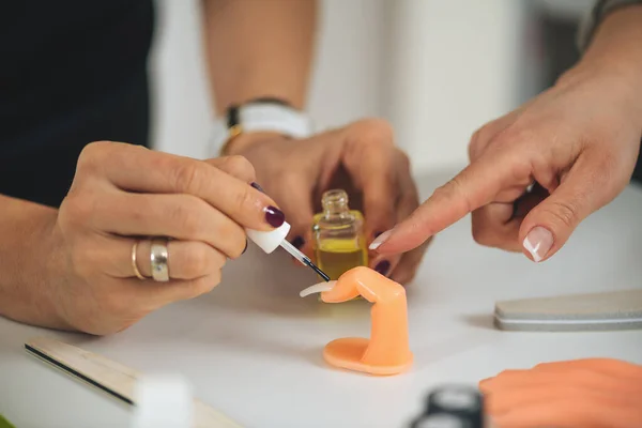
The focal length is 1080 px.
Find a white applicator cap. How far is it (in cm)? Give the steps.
Location: (269, 238)
Edge pixels: (250, 240), (289, 231)
Apparent span = sqrt((289 - 250)^2 + (240 - 231)^2) = 40 px
Actual span: about 2.2 cm
Depth = focal length * actual span / apparent span = 1080 * 2.2 / 40 = 59.4 cm
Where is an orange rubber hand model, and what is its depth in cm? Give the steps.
Location: (382, 320)
Edge pixels: (356, 268), (383, 373)
Apparent span = sqrt((383 - 356)^2 + (373 - 268)^2) = 108 px
Actual span: about 5.9 cm
Depth = focal length * actual span / apparent span = 1080 * 5.9 / 108 = 59.0 cm
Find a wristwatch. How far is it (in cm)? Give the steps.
Location: (259, 122)
Edge pixels: (213, 130), (306, 115)
Apparent span = sqrt((306 - 213)^2 + (130 - 115)^2) = 94 px
Actual span: about 7.3 cm
Depth = focal length * actual span / apparent span = 1080 * 7.3 / 94 = 83.9 cm
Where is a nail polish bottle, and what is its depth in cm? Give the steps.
Location: (338, 235)
Edge pixels: (334, 189), (340, 275)
Apparent span = sqrt((340 - 334)^2 + (275 - 189)^2) = 86 px
Actual span: about 5.2 cm
Depth = focal length * actual span / apparent span = 1080 * 5.2 / 86 = 65.3 cm
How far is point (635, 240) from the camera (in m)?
0.747
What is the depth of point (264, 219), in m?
0.579
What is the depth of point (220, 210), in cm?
57.4
